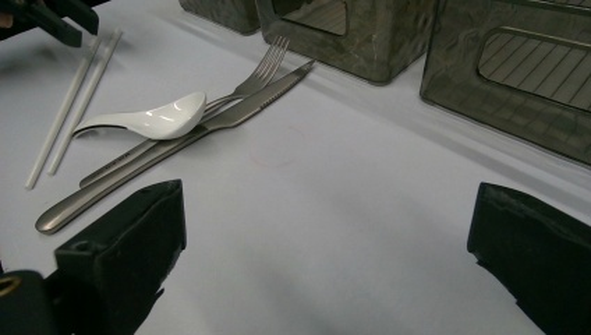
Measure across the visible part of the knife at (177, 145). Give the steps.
Physical span ~ 22.6 cm
Opposite edges: (36, 228), (312, 67)
Span in pixels = sqrt((312 - 36)**2 + (228 - 67)**2) = 320 px
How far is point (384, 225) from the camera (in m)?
0.160
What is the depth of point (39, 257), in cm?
17.8
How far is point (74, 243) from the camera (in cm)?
5.6
